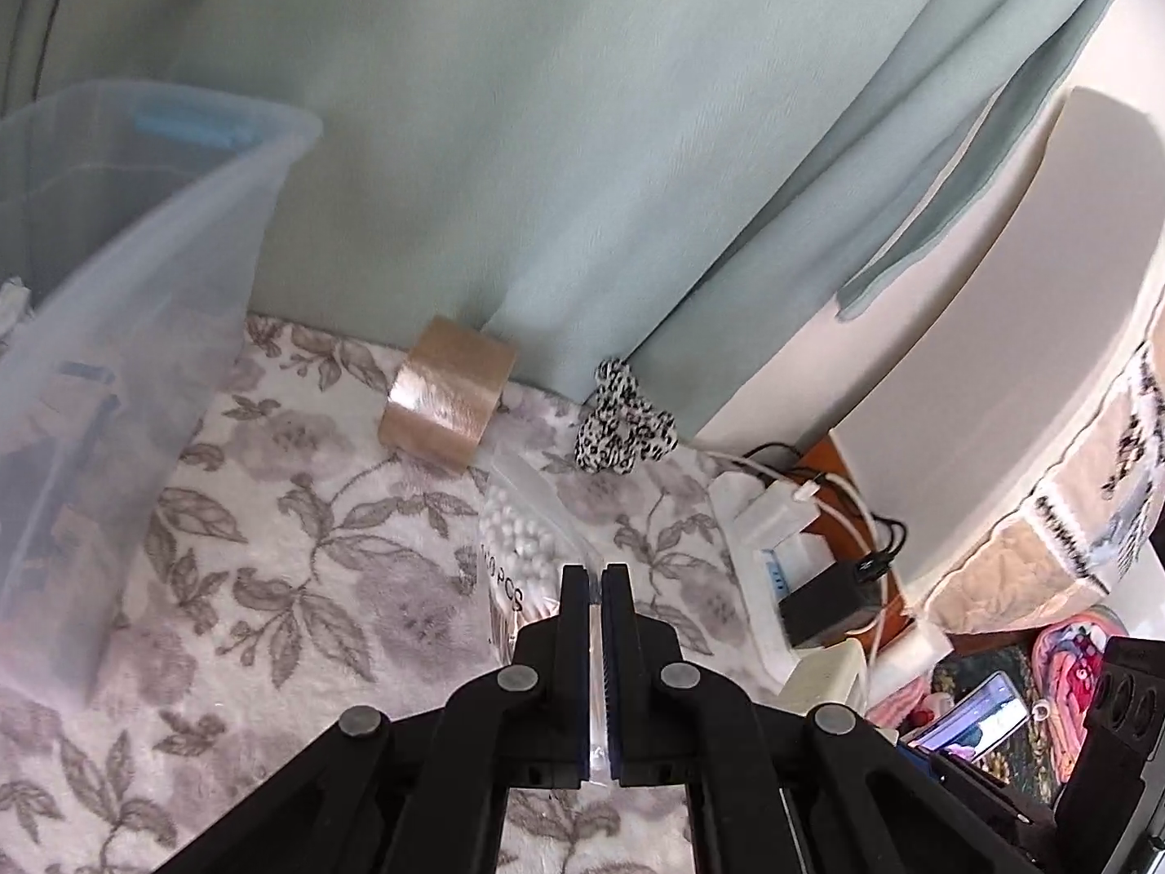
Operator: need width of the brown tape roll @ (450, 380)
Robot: About 5.6 cm, judging by the image.
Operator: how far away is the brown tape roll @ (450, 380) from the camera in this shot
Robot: The camera is 25.6 cm from the brown tape roll @ (450, 380).
